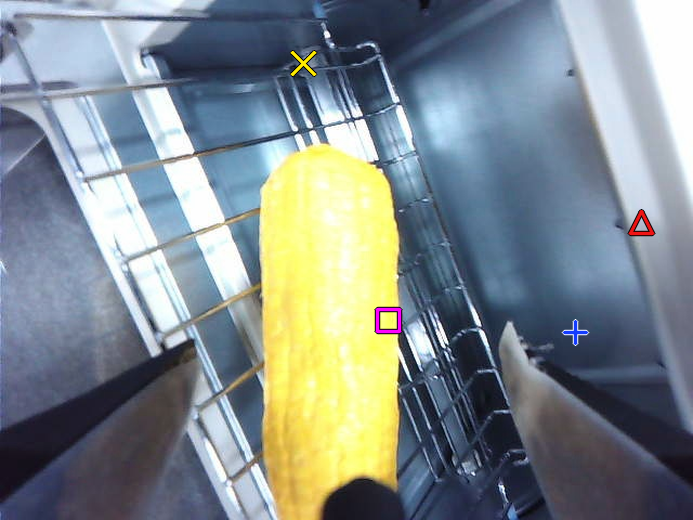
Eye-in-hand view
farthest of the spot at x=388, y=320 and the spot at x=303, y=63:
spot at x=303, y=63
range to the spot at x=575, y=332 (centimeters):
31
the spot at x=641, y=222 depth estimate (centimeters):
11
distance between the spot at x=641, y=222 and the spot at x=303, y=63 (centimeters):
21
